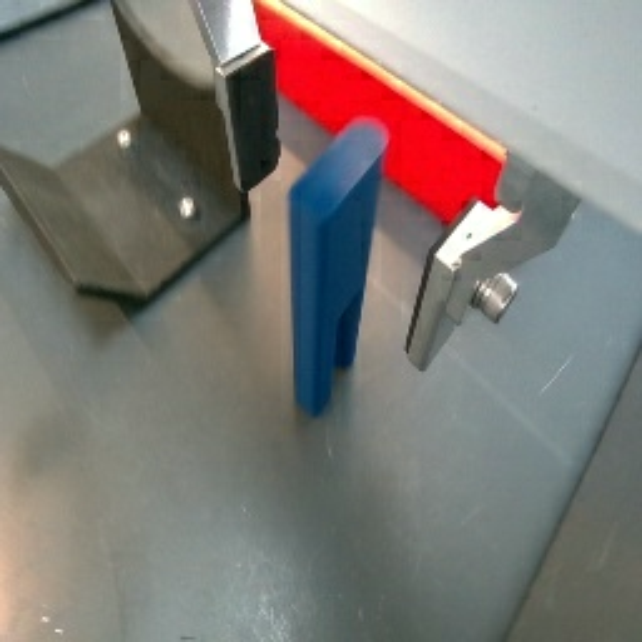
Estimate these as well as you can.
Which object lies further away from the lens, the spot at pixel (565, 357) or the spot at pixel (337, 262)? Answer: the spot at pixel (565, 357)
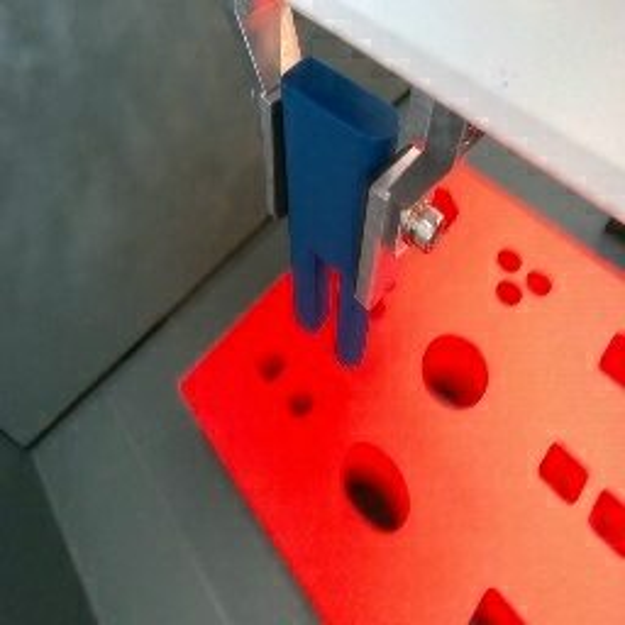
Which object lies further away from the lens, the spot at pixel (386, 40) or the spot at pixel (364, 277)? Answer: the spot at pixel (364, 277)
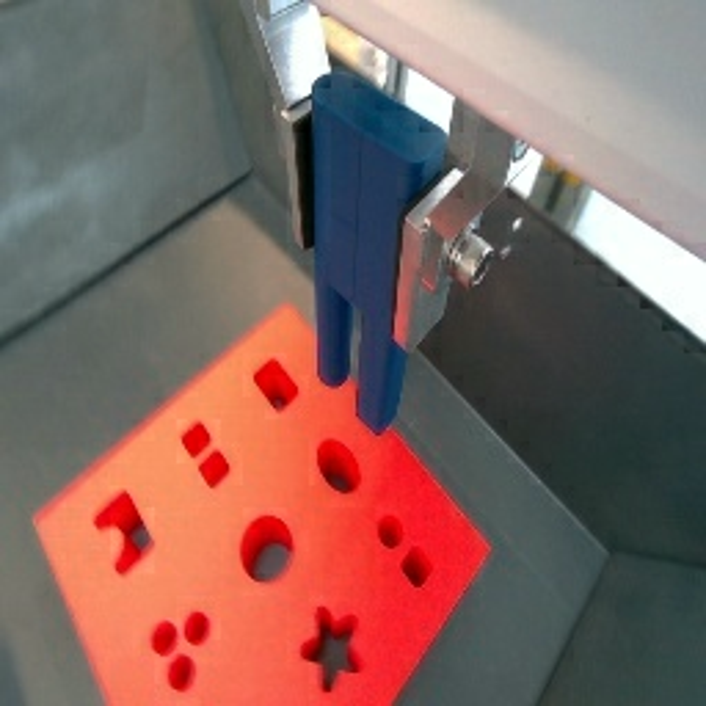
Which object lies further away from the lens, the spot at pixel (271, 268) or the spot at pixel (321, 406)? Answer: the spot at pixel (271, 268)
